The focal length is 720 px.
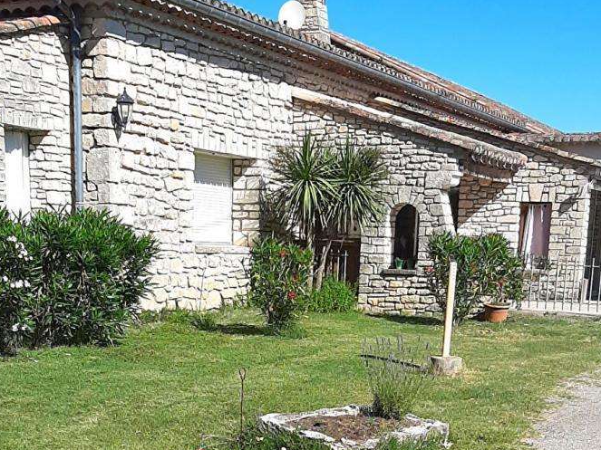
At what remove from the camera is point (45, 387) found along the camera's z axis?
6.60 metres

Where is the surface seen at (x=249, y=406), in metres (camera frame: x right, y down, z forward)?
(-0.44, 1.57, 6.18)

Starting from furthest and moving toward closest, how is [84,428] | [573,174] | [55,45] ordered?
[573,174], [55,45], [84,428]

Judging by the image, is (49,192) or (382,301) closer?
(49,192)

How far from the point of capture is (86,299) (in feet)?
27.1

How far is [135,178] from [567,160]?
913cm

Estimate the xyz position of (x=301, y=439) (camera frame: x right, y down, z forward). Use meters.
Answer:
(0.01, 1.52, 5.01)

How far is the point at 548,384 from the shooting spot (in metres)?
7.54

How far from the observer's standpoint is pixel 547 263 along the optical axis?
1495 cm

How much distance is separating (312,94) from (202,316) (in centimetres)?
495

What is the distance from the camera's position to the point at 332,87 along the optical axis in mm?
14437

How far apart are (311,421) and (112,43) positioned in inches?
258

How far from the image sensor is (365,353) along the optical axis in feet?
28.8

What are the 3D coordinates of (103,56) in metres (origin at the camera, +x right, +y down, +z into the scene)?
(-2.64, -2.25, 9.93)

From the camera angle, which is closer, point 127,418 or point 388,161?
point 127,418

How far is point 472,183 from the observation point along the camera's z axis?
1514cm

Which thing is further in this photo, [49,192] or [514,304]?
[514,304]

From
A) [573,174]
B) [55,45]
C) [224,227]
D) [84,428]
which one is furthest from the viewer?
[573,174]

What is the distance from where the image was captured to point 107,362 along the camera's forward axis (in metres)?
7.76

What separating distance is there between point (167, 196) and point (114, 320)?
284cm

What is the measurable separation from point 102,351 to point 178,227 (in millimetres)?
3159

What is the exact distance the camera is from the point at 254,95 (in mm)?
12441

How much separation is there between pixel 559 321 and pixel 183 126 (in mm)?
6980
